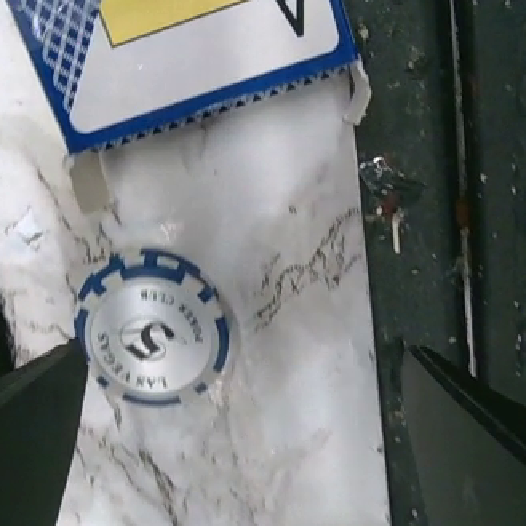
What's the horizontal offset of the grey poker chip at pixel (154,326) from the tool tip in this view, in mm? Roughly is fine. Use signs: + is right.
-25
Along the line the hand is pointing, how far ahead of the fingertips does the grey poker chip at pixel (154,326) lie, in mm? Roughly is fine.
20
